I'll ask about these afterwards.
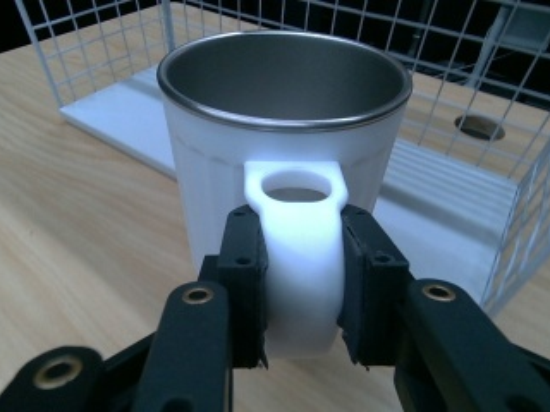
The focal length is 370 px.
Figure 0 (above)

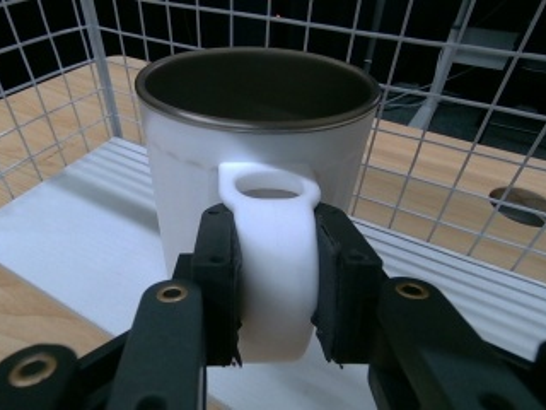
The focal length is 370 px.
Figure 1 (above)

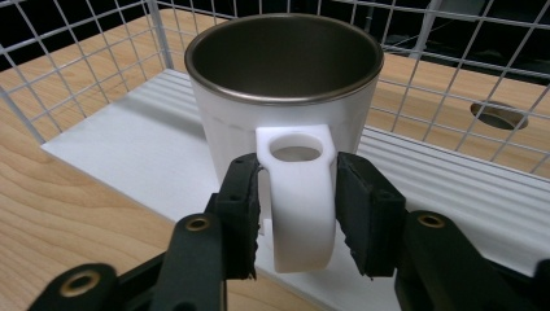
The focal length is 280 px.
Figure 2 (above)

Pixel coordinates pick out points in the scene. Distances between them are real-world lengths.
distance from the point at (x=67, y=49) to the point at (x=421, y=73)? Roughly 48.4 centimetres.
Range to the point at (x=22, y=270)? It's about 17.6 centimetres away.
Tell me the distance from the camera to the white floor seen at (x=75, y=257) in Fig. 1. I'd estimate 22.6 centimetres.
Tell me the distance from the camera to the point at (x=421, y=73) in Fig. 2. The depth is 34.2 centimetres.
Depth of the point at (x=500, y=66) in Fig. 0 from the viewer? Roughly 182.8 centimetres from the viewpoint.
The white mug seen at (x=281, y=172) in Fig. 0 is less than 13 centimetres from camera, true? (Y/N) Y
